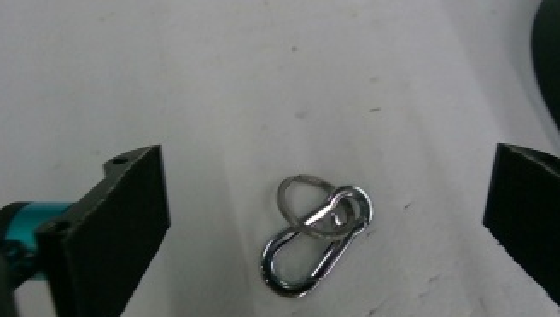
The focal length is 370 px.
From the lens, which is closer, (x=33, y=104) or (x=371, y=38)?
(x=33, y=104)

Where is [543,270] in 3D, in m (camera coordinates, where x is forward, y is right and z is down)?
(0.079, 0.057, 0.024)

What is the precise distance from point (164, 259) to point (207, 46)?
0.088 m

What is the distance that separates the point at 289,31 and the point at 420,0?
0.228 feet

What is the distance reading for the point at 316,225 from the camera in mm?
139

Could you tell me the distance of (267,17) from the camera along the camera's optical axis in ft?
0.544

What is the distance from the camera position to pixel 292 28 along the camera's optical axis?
0.543 feet

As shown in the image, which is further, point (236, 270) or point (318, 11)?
point (318, 11)

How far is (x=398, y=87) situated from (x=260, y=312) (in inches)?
4.26

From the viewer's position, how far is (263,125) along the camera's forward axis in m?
0.151

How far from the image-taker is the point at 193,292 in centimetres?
13.0

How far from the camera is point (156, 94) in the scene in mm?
150

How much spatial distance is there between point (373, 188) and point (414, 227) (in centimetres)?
2.2

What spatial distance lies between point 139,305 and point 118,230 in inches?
2.56

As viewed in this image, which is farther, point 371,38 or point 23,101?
point 371,38

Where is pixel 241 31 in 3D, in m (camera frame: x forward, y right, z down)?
(0.163, -0.017, -0.056)

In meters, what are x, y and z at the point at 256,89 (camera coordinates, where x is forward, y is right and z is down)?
(0.155, -0.010, -0.029)

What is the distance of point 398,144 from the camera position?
15.4 centimetres

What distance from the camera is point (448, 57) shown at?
170mm

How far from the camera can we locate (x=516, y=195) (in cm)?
8.5
